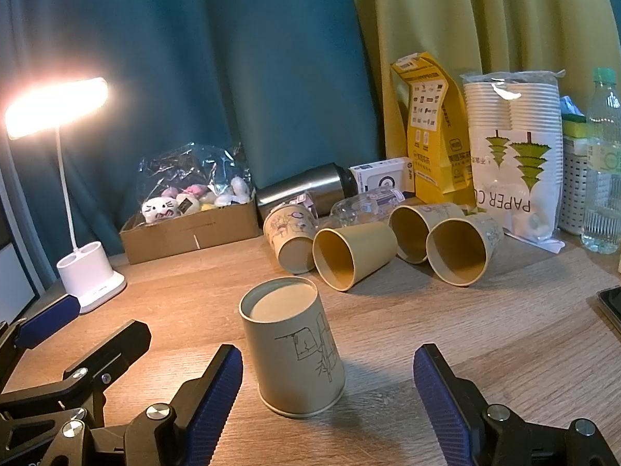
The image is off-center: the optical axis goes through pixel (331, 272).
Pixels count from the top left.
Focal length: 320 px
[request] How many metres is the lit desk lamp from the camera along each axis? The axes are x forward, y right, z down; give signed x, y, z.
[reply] 0.418, -0.389, 0.027
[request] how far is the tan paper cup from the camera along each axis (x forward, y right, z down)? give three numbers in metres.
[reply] 0.196, -0.023, 0.052
